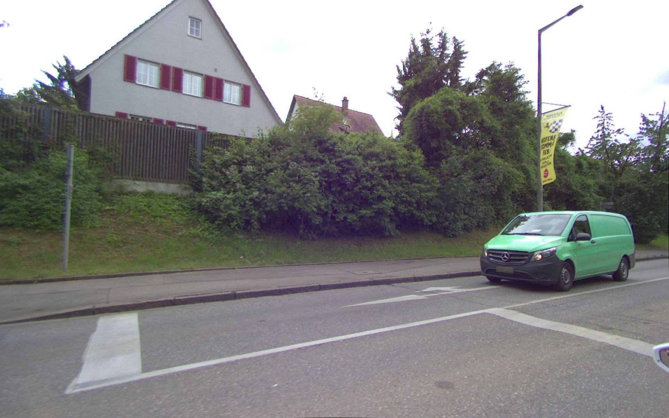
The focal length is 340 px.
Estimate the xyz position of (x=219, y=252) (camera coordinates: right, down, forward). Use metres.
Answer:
(-3.32, 1.10, 9.67)

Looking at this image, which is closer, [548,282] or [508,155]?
[548,282]

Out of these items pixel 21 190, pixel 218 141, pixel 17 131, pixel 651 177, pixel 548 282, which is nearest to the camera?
pixel 548 282

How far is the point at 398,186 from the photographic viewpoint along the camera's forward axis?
43.1 ft

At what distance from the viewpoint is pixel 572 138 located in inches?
1002

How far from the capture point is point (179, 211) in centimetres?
1115

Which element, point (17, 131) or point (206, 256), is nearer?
point (206, 256)

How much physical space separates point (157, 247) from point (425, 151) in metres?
13.5

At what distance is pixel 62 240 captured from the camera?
25.1 feet

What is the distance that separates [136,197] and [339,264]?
22.7 ft

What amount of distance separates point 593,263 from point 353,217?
6844mm

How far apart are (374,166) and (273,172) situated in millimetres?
3691

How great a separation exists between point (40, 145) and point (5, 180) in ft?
7.19

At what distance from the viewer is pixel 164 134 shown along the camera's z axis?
12.1 m

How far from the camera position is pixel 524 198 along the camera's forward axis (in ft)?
72.6

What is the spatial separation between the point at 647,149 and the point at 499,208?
17667 mm

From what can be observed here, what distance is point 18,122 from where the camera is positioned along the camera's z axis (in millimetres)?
10095

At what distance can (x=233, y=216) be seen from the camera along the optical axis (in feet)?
36.3

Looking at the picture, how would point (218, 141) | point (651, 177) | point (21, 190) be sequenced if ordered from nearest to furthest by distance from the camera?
point (21, 190) < point (218, 141) < point (651, 177)

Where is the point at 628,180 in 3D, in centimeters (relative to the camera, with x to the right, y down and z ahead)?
(2097, -215, 2468)

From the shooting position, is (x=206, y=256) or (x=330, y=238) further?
(x=330, y=238)

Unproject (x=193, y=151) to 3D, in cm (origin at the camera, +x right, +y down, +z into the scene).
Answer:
(-529, -213, 1261)

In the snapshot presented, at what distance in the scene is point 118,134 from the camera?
37.5ft
